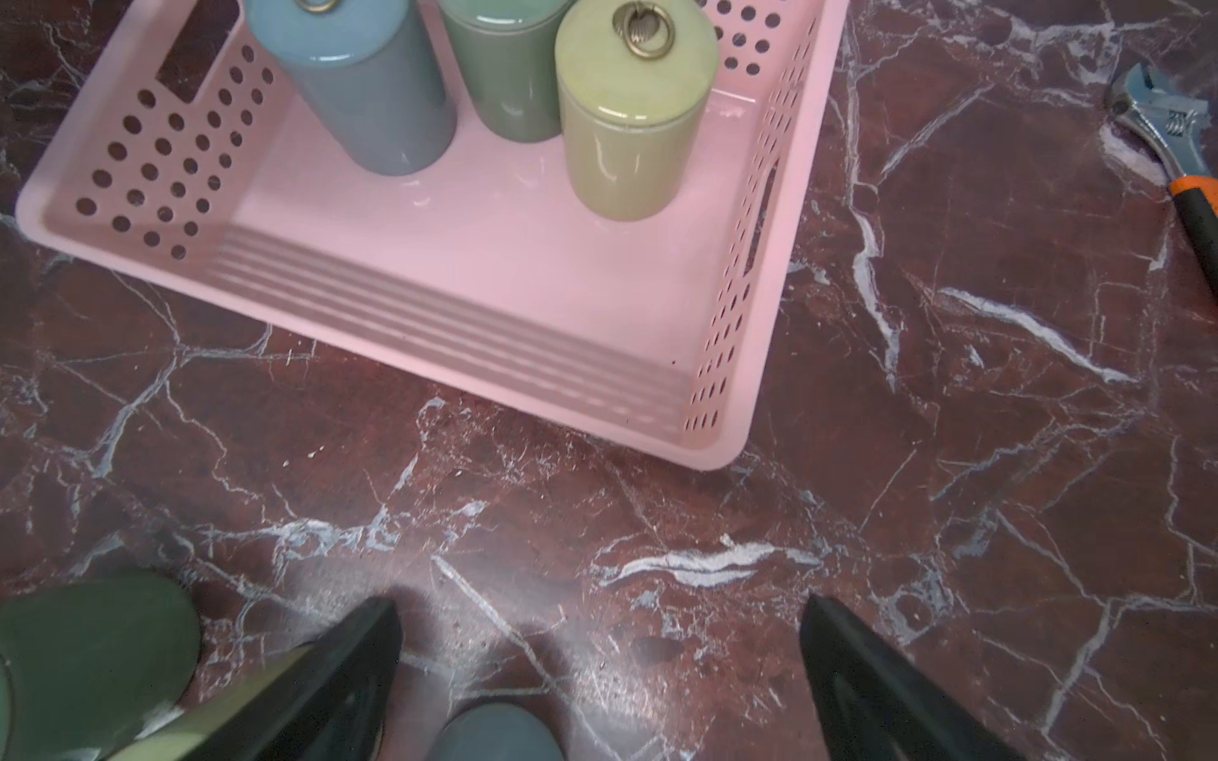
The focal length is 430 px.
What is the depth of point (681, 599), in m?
0.25
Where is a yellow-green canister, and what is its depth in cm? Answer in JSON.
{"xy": [636, 54], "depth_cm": 19.3}
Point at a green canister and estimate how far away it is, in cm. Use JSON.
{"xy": [501, 33], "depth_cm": 21.5}
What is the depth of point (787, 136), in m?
0.21
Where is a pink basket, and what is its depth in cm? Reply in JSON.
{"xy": [454, 271], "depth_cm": 27.7}
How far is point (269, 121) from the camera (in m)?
0.28
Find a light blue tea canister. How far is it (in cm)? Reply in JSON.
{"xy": [353, 51], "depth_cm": 20.5}
